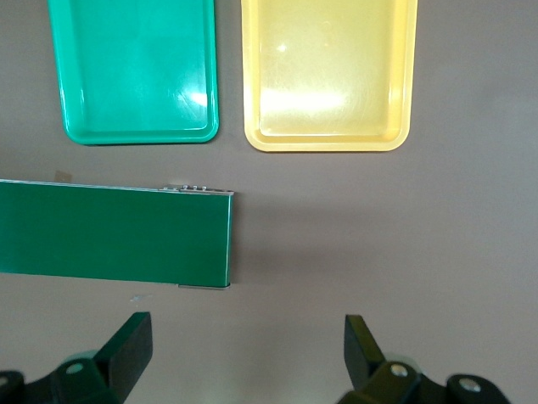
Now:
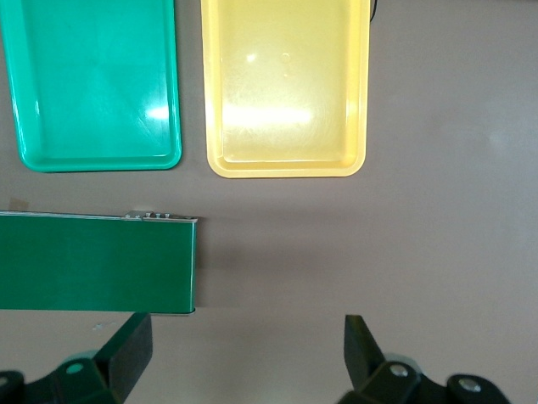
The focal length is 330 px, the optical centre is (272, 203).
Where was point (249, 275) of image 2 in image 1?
[284, 252]
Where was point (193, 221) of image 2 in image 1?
[229, 194]
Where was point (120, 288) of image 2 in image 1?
[157, 260]
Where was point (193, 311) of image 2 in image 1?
[228, 285]
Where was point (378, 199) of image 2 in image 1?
[422, 177]
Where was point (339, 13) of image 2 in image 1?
out of view
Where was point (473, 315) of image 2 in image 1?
[523, 303]
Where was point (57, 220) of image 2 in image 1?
[98, 190]
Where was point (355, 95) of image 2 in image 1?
[400, 64]
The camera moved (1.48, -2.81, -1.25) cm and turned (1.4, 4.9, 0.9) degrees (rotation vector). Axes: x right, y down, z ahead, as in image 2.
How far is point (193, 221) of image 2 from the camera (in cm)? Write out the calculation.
Same point in image 1: (229, 194)
Lens distortion: small
With the camera's turn undone = (229, 194) rotated by (-1.4, -4.9, -0.9) degrees = (200, 203)
Parallax in y = 203 - 221 = -18 px
Pixels from centre = 203 - 203 = 0 px
Depth = (focal length * move down - pixels from centre * move ahead) / parallax = (330 * (-2.81) - 0 * (-1.25)) / (-18) = (-927.3 - 0) / (-18) = -927.3 / (-18) = 51.5 cm
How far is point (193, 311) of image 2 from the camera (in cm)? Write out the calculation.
Same point in image 1: (228, 285)
Lens distortion: small
With the camera's turn undone = (228, 285) rotated by (-1.4, -4.9, -0.9) degrees = (200, 296)
Parallax in y = 296 - 311 = -15 px
Pixels from centre = 296 - 203 = 93 px
Depth = (focal length * move down - pixels from centre * move ahead) / parallax = (330 * (-2.81) - 93 * (-1.25)) / (-15) = (-927.3 - (-116.25)) / (-15) = -811.05 / (-15) = 54.1 cm
